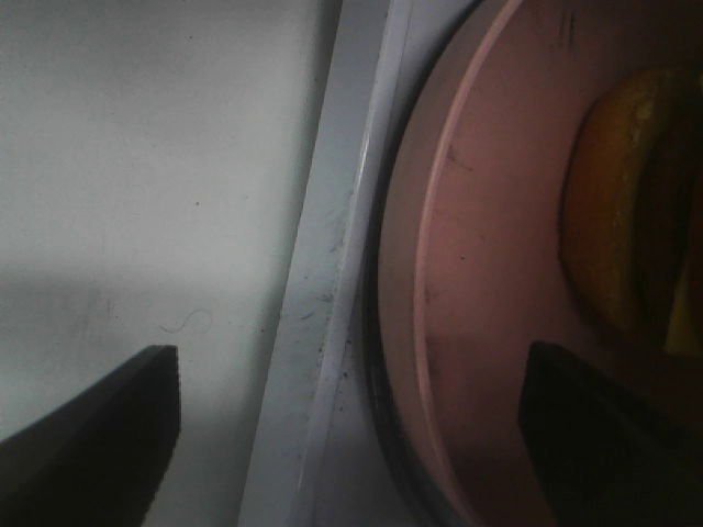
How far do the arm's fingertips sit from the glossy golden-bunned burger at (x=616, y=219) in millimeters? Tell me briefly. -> 128 mm.
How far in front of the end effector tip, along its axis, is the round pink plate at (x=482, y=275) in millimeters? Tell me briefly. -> Something like 73 mm.
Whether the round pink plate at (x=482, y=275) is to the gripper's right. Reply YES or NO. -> YES
